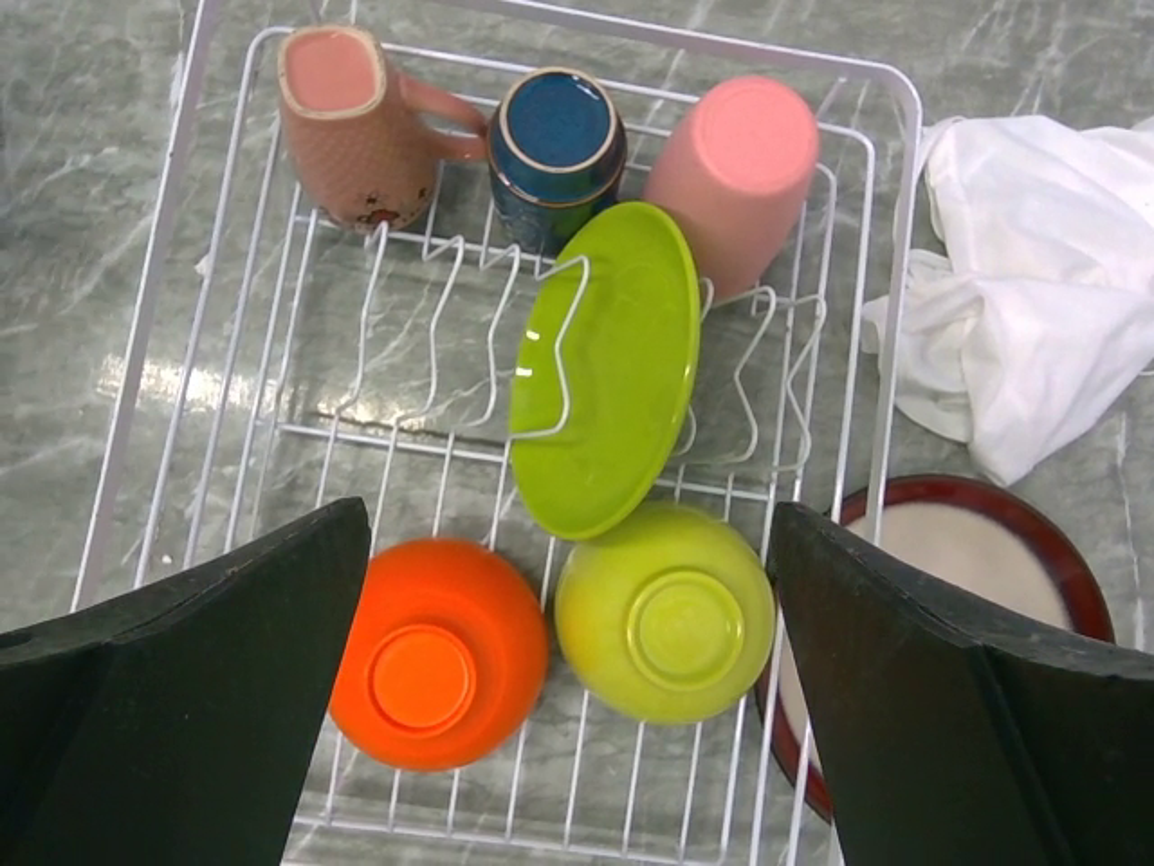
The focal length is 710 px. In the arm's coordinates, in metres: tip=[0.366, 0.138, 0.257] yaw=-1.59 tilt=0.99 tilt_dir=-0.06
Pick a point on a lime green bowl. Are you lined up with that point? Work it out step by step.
Lime green bowl: at (662, 605)
Going straight down, the gripper lands at: (560, 515)
Gap right in the image ≈ 0.045 m
Gap up in the image ≈ -0.039 m
Image right, in the arm's axes = (cos(yaw), sin(yaw)) = (cos(-1.59), sin(-1.59)) = (-0.019, -1.000)
Image up, in the arm's axes = (-sin(yaw), cos(yaw)) = (1.000, -0.019)
Move = gap right · image right + gap up · image up = 0.045 · (-0.019, -1.000) + (-0.039) · (1.000, -0.019) = (-0.040, -0.044) m
Target = tip + move = (0.366, 0.138) + (-0.040, -0.044) = (0.326, 0.094) m
Length of the move = √((-0.040)² + (-0.044)²) = 0.059 m
Lined up (within 0.02 m)? 0.059 ≥ 0.02, so no
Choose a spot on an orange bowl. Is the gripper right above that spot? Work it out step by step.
Orange bowl: at (446, 650)
Going straight down, the gripper lands at: (560, 515)
Gap right in the image ≈ -0.049 m
Gap up in the image ≈ -0.058 m
Image right, in the arm's axes = (cos(yaw), sin(yaw)) = (cos(-1.59), sin(-1.59)) = (-0.019, -1.000)
Image up, in the arm's axes = (-sin(yaw), cos(yaw)) = (1.000, -0.019)
Move = gap right · image right + gap up · image up = -0.049 · (-0.019, -1.000) + (-0.058) · (1.000, -0.019) = (-0.057, 0.050) m
Target = tip + move = (0.366, 0.138) + (-0.057, 0.050) = (0.309, 0.188) m
Length of the move = √((-0.057)² + 0.050²) = 0.076 m
Lined up (within 0.02 m)? 0.076 ≥ 0.02, so no
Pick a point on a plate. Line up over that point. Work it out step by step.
Plate: at (586, 473)
Going straight down, the gripper lands at: (560, 515)
Gap right in the image ≈ 0.012 m
Gap up in the image ≈ 0.018 m
Image right, in the arm's axes = (cos(yaw), sin(yaw)) = (cos(-1.59), sin(-1.59)) = (-0.019, -1.000)
Image up, in the arm's axes = (-sin(yaw), cos(yaw)) = (1.000, -0.019)
Move = gap right · image right + gap up · image up = 0.012 · (-0.019, -1.000) + 0.018 · (1.000, -0.019) = (0.018, -0.012) m
Target = tip + move = (0.366, 0.138) + (0.018, -0.012) = (0.384, 0.126) m
Length of the move = √(0.018² + (-0.012)²) = 0.022 m
Lined up to begin with (within 0.02 m)? 0.022 ≥ 0.02, so no
